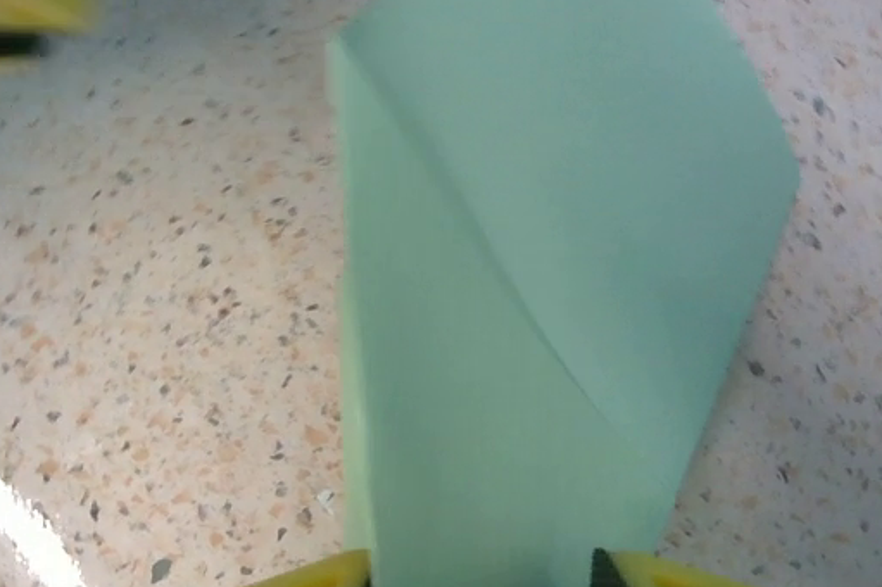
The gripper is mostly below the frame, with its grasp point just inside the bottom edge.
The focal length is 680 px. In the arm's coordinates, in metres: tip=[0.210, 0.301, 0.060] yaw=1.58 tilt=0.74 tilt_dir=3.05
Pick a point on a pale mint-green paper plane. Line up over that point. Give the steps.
Pale mint-green paper plane: pixel (568, 157)
Where the gripper would land: (472, 565)
Offset right in the picture ≈ 0.024 m
Offset up in the picture ≈ 0.094 m
Picture right, in the arm's axes = (cos(yaw), sin(yaw)) = (cos(1.58), sin(1.58)) = (-0.009, 1.000)
Picture up, in the arm's axes = (-sin(yaw), cos(yaw)) = (-1.000, -0.009)
Move = offset right · picture right + offset up · picture up = 0.024 · (-0.009, 1.000) + 0.094 · (-1.000, -0.009) = (-0.094, 0.023) m
New position = tip + move = (0.210, 0.301) + (-0.094, 0.023) = (0.116, 0.324) m
Distance to move = √((-0.094)² + 0.023²) = 0.097 m
Already lined up (within 0.02 m)? 0.097 ≥ 0.02, so no
